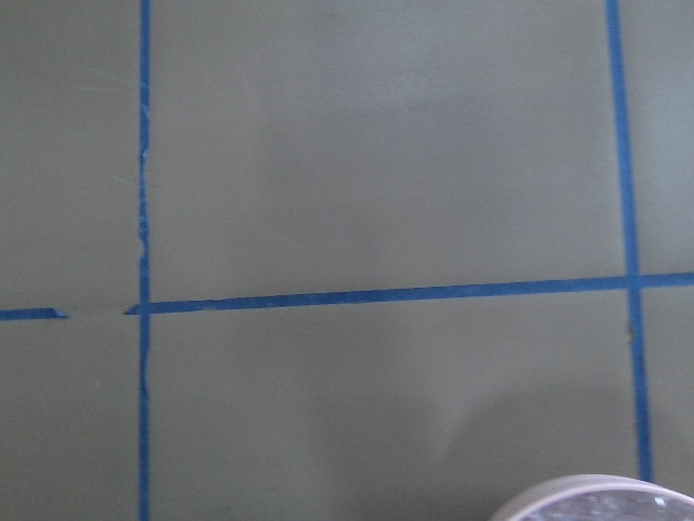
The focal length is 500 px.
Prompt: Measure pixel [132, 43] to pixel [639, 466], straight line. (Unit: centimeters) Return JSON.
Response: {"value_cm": 55.5}

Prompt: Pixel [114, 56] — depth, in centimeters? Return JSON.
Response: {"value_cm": 46.1}

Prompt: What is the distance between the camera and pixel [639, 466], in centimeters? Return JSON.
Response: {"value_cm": 38.0}

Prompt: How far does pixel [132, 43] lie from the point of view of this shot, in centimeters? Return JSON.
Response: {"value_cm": 45.9}

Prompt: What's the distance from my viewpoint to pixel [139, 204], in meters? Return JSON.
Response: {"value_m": 0.448}

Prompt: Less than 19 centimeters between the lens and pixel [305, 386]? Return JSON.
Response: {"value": false}

